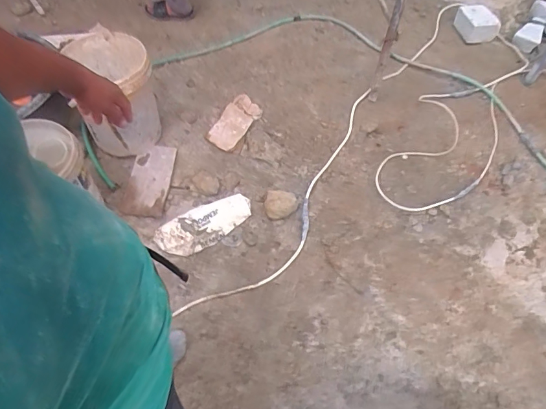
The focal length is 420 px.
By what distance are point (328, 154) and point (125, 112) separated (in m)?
1.086

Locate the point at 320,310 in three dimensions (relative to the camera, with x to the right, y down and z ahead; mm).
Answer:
(163, 360, 1413)

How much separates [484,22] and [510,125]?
0.556 meters

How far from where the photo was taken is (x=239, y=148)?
1.763 meters

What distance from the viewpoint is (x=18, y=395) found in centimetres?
22.4

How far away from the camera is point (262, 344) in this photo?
1.342 meters

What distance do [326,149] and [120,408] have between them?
1.475 meters

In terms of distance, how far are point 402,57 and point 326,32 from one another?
428mm

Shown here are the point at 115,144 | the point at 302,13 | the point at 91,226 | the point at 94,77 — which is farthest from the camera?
the point at 302,13

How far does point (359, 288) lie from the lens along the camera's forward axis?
145.3 cm

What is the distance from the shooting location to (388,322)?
1.381 meters

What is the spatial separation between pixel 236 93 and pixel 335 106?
45.4 centimetres

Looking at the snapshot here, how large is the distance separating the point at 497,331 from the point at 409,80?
3.749 ft

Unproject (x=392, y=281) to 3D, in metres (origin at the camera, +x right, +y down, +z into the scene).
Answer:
(0.425, 0.275, 1.477)

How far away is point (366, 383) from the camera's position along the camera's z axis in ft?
4.172

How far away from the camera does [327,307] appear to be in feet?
4.655

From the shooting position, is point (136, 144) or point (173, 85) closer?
point (136, 144)

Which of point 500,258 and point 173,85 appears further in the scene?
point 173,85

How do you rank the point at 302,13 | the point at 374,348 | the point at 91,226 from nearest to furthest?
the point at 91,226 → the point at 374,348 → the point at 302,13

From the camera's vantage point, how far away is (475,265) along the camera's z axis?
149.7 centimetres

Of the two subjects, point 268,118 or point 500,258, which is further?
point 268,118

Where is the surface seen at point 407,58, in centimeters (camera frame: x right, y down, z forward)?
(66.5, -72.1, 204.6)

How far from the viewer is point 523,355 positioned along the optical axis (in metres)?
1.309
